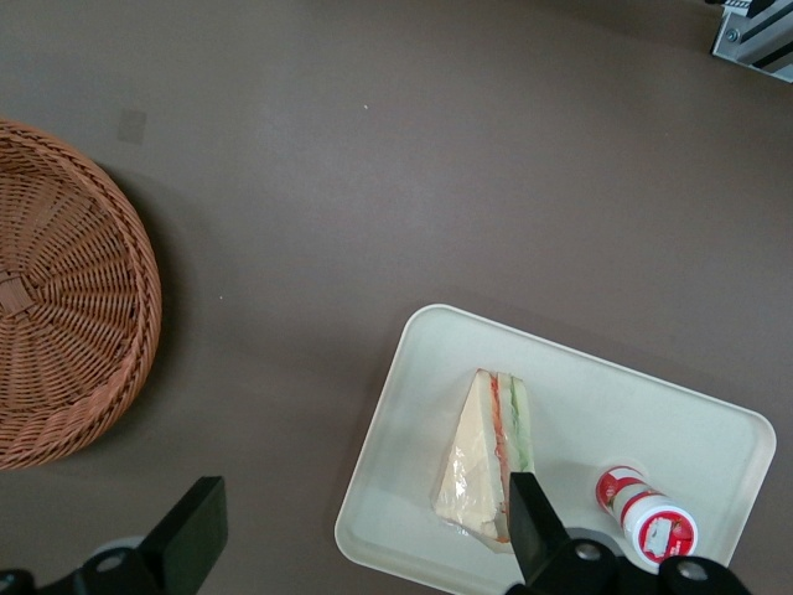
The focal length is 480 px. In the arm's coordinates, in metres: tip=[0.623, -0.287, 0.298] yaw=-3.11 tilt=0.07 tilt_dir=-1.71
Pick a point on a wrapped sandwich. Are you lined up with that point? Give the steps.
Wrapped sandwich: at (490, 453)
Spot straight below the gripper: (382, 329)
Error right in the picture ≈ 0.089 m
Error up in the picture ≈ -0.094 m
Picture right, in the arm's axes = (cos(yaw), sin(yaw)) = (cos(-3.11), sin(-3.11)) = (-1.000, -0.032)
Picture up, in the arm's axes = (-sin(yaw), cos(yaw)) = (0.032, -1.000)
Move = error right × picture right + error up × picture up = 0.089 × (-1.000, -0.032) + (-0.094) × (0.032, -1.000) = (-0.092, 0.091) m
Target = tip + move = (0.623, -0.287) + (-0.092, 0.091) = (0.531, -0.196) m
Distance to move = √((-0.092)² + 0.091²) = 0.129 m
Lined up (within 0.02 m)? 0.129 ≥ 0.02, so no
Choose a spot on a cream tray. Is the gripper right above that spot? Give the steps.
Cream tray: at (595, 397)
Spot straight below the gripper: (382, 329)
Error right in the picture ≈ 0.204 m
Error up in the picture ≈ -0.069 m
Picture right, in the arm's axes = (cos(yaw), sin(yaw)) = (cos(-3.11), sin(-3.11)) = (-1.000, -0.032)
Picture up, in the arm's axes = (-sin(yaw), cos(yaw)) = (0.032, -1.000)
Move = error right × picture right + error up × picture up = 0.204 × (-1.000, -0.032) + (-0.069) × (0.032, -1.000) = (-0.206, 0.062) m
Target = tip + move = (0.623, -0.287) + (-0.206, 0.062) = (0.417, -0.225) m
Distance to move = √((-0.206)² + 0.062²) = 0.215 m
Lined up (within 0.02 m)? 0.215 ≥ 0.02, so no
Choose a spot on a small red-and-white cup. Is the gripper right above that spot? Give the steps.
Small red-and-white cup: at (644, 511)
Spot straight below the gripper: (382, 329)
Error right in the picture ≈ 0.213 m
Error up in the picture ≈ -0.141 m
Picture right, in the arm's axes = (cos(yaw), sin(yaw)) = (cos(-3.11), sin(-3.11)) = (-1.000, -0.032)
Picture up, in the arm's axes = (-sin(yaw), cos(yaw)) = (0.032, -1.000)
Move = error right × picture right + error up × picture up = 0.213 × (-1.000, -0.032) + (-0.141) × (0.032, -1.000) = (-0.218, 0.134) m
Target = tip + move = (0.623, -0.287) + (-0.218, 0.134) = (0.405, -0.153) m
Distance to move = √((-0.218)² + 0.134²) = 0.256 m
Lined up (within 0.02 m)? 0.256 ≥ 0.02, so no
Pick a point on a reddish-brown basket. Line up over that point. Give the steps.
Reddish-brown basket: at (62, 336)
Spot straight below the gripper: (382, 329)
Error right in the picture ≈ -0.292 m
Error up in the picture ≈ 0.000 m
Picture right, in the arm's axes = (cos(yaw), sin(yaw)) = (cos(-3.11), sin(-3.11)) = (-1.000, -0.032)
Picture up, in the arm's axes = (-sin(yaw), cos(yaw)) = (0.032, -1.000)
Move = error right × picture right + error up × picture up = -0.292 × (-1.000, -0.032) + 0.000 × (0.032, -1.000) = (0.292, 0.009) m
Target = tip + move = (0.623, -0.287) + (0.292, 0.009) = (0.915, -0.278) m
Distance to move = √(0.292² + 0.009²) = 0.292 m
Lined up to begin with (within 0.02 m)? 0.292 ≥ 0.02, so no
